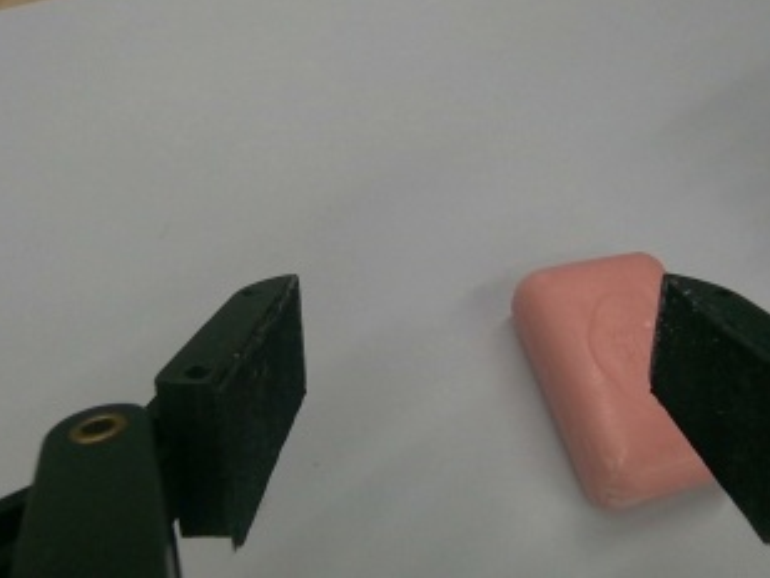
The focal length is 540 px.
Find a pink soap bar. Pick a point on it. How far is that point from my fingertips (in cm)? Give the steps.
Where the fingertips would meet: pixel (470, 310), depth: about 11.2 cm
Pink soap bar: pixel (584, 302), depth: about 17.1 cm
Ahead = object depth - fingertip depth = 17.1 - 11.2 = 5.9 cm
Right of the fingertips: about 4.2 cm
Down from the fingertips: about 0.1 cm
Distance = sqrt(ahead^2 + right^2 + down^2) = sqrt(5.9^2 + 4.2^2 + 0.1^2) = 7.2 cm
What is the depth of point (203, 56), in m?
0.280
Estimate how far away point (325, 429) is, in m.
0.171
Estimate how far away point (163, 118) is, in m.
0.250
